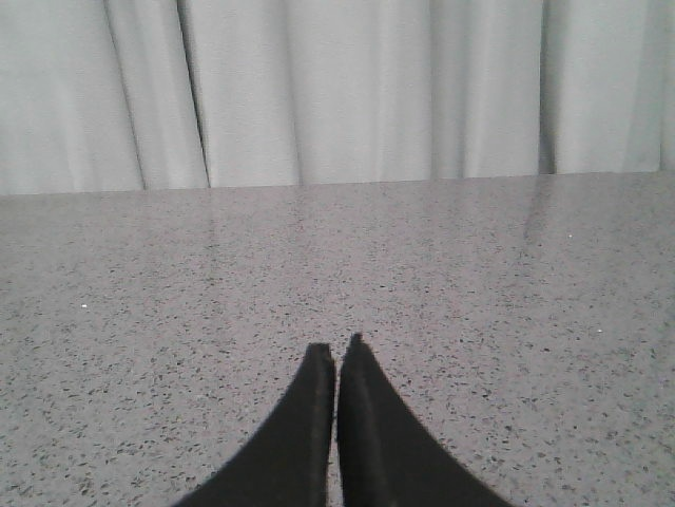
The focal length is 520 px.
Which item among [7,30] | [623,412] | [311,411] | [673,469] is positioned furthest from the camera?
[7,30]

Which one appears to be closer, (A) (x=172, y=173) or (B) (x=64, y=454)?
(B) (x=64, y=454)

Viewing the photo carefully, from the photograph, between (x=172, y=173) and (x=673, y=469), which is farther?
(x=172, y=173)

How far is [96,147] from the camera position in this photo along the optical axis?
1.889ft

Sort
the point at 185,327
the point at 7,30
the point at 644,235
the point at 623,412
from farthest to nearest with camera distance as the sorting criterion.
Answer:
the point at 7,30 > the point at 644,235 > the point at 185,327 > the point at 623,412

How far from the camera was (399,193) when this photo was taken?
57.6 centimetres

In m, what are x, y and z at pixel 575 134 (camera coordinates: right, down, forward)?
(0.284, -0.117, 0.628)

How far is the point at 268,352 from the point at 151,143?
38.0cm

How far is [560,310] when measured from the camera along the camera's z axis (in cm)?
33.3

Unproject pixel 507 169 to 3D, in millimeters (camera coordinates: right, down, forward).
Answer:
(206, -76, 634)

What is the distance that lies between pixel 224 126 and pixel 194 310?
29.5 centimetres

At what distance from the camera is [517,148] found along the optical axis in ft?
2.056

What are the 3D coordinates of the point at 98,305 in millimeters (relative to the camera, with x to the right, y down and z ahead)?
(-160, 49, 349)

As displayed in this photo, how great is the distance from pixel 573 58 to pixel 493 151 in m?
0.134

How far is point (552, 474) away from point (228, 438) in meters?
0.137

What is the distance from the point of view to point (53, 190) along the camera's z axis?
1.960 ft

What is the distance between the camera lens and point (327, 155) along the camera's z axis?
632mm

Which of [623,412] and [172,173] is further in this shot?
[172,173]

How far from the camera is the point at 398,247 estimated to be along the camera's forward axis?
17.08 inches

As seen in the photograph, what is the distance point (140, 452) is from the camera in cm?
22.6

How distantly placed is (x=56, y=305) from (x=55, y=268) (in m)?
0.065

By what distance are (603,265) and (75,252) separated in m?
0.420

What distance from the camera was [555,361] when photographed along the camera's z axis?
28.2 centimetres
